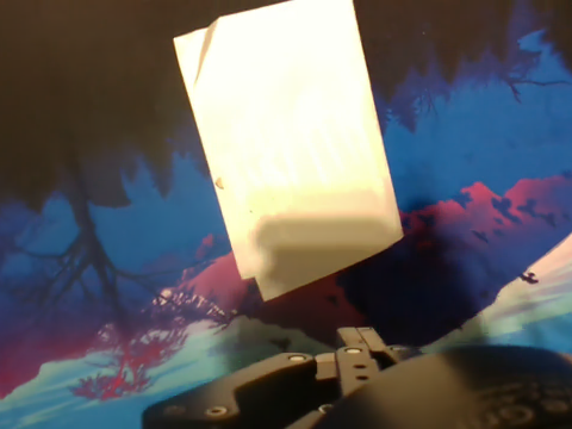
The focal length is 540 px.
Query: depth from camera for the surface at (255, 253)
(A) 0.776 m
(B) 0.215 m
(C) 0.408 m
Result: (C) 0.408 m
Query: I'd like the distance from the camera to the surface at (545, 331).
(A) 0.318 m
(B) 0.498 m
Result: (B) 0.498 m
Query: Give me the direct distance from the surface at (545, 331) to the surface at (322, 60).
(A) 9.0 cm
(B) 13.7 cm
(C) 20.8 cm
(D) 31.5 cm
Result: (D) 31.5 cm
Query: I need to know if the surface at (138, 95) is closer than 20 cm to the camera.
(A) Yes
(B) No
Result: (B) No
